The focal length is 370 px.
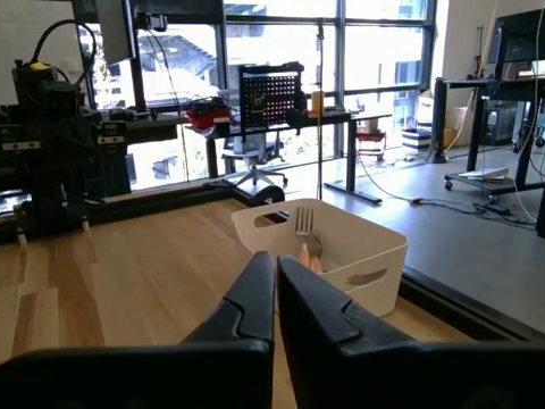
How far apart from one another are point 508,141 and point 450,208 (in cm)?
236.6

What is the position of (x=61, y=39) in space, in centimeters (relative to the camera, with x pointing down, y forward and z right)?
(-100.9, 215.3, -128.8)

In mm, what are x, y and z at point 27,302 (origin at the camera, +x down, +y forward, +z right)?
(124, 442, -309)

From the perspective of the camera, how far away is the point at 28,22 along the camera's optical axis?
6.892 feet

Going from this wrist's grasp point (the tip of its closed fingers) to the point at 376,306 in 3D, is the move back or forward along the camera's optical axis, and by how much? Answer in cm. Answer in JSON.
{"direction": "forward", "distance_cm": 28.3}

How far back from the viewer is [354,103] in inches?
191.82

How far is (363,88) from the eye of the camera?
4888mm

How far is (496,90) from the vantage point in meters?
3.020

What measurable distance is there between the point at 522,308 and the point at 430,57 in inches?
172.80

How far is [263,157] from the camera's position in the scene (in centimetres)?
369.4

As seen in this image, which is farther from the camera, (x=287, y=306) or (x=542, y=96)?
(x=542, y=96)

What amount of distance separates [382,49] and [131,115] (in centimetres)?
452.6

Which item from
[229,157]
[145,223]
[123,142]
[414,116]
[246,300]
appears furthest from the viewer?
[414,116]

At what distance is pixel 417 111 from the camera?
528.8cm

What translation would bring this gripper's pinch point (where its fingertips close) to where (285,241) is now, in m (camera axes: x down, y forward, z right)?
(0.034, 0.422, 0.015)

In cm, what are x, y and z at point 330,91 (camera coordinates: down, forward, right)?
(-140.7, 466.0, 71.9)

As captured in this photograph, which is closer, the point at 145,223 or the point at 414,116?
the point at 145,223

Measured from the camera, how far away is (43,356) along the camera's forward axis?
0.032 meters

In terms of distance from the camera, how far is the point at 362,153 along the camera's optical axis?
4471 millimetres

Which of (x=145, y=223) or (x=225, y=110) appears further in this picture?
(x=225, y=110)

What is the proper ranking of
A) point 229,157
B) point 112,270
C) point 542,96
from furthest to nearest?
point 229,157
point 542,96
point 112,270

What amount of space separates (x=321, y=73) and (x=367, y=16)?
121.9 cm

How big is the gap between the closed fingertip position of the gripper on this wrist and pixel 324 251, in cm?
41.9

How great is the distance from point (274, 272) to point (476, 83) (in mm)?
3555

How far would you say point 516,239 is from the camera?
8.463 feet

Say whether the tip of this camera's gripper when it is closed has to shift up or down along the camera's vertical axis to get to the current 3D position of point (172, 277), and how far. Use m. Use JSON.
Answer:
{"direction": "down", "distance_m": 0.082}

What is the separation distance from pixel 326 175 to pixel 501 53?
1.834 m
